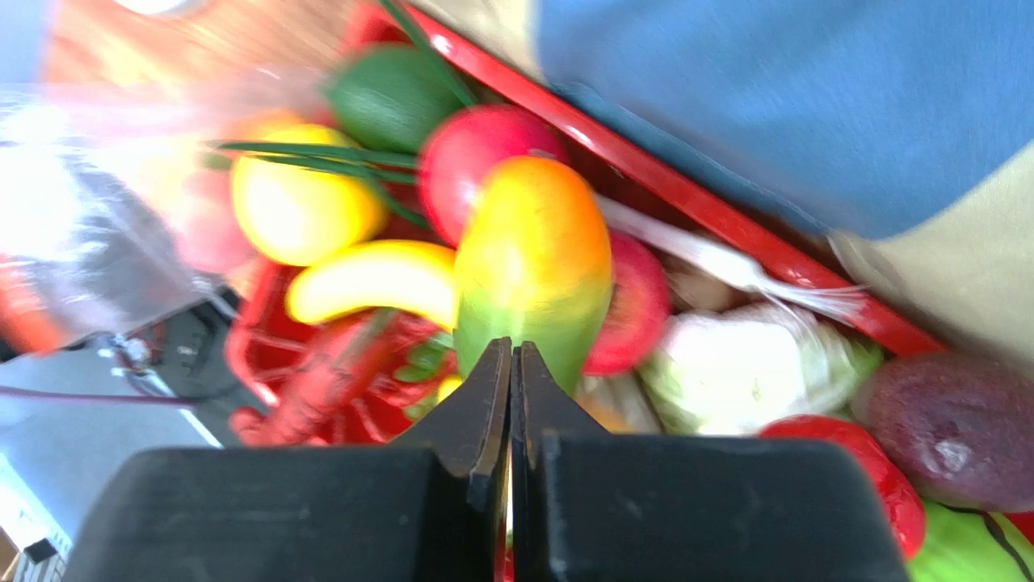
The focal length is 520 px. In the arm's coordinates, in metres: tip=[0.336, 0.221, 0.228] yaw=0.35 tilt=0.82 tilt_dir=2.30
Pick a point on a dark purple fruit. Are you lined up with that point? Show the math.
Dark purple fruit: at (942, 405)
Spot straight below the gripper: (603, 289)
Offset right in the picture ≈ 0.132 m
Offset up in the picture ≈ -0.031 m
Picture right, in the arm's axes = (cos(yaw), sin(yaw)) = (cos(0.35), sin(0.35)) = (0.939, 0.343)
Picture up, in the arm's axes = (-sin(yaw), cos(yaw)) = (-0.343, 0.939)
Move = offset right · picture right + offset up · picture up = 0.132 · (0.939, 0.343) + (-0.031) · (-0.343, 0.939) = (0.135, 0.016) m
Goal = tip + move = (0.336, 0.221) + (0.135, 0.016) = (0.471, 0.237) m
Length of the move = √(0.135² + 0.016²) = 0.136 m
Lined up (within 0.02 m)? 0.136 ≥ 0.02, so no
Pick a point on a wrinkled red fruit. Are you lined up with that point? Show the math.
Wrinkled red fruit: at (630, 336)
Spot straight below the gripper: (603, 289)
Offset right in the picture ≈ 0.015 m
Offset up in the picture ≈ -0.023 m
Picture right, in the arm's axes = (cos(yaw), sin(yaw)) = (cos(0.35), sin(0.35)) = (0.939, 0.343)
Picture up, in the arm's axes = (-sin(yaw), cos(yaw)) = (-0.343, 0.939)
Move = offset right · picture right + offset up · picture up = 0.015 · (0.939, 0.343) + (-0.023) · (-0.343, 0.939) = (0.022, -0.016) m
Goal = tip + move = (0.336, 0.221) + (0.022, -0.016) = (0.358, 0.205) m
Length of the move = √(0.022² + (-0.016)²) = 0.027 m
Lined up (within 0.02 m)? 0.027 ≥ 0.02, so no
